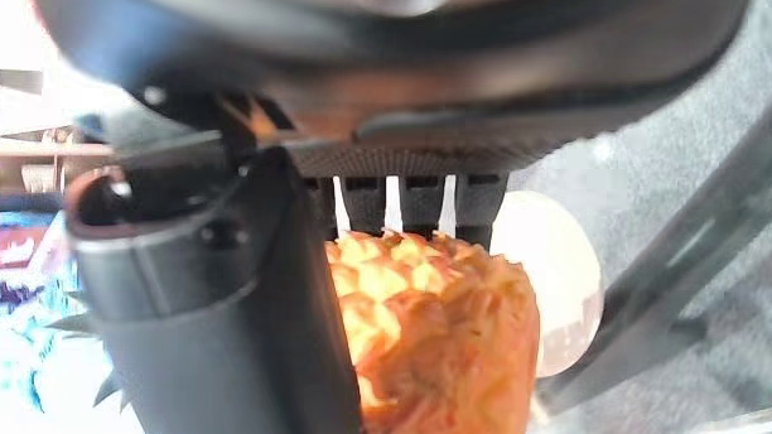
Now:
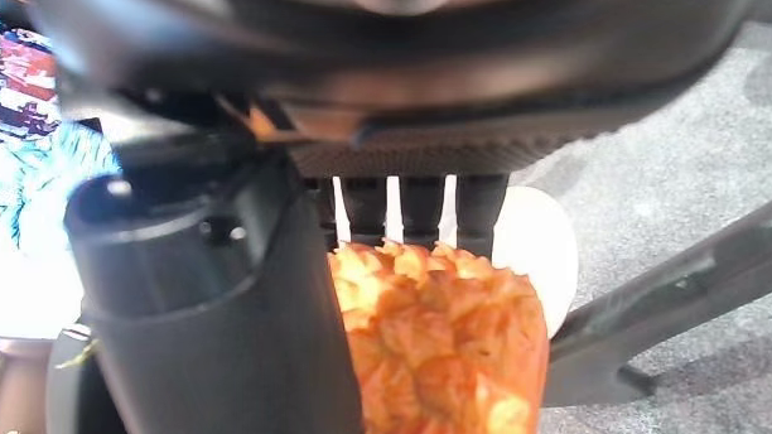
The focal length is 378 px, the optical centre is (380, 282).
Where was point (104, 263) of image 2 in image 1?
on the gripper
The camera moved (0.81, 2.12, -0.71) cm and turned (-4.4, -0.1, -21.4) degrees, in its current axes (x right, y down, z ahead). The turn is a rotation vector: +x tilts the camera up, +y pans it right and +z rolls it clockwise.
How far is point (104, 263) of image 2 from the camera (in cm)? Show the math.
Match in image 1: it moves with the camera, so can't triangulate
Depth by eye ≈ 4.6 cm
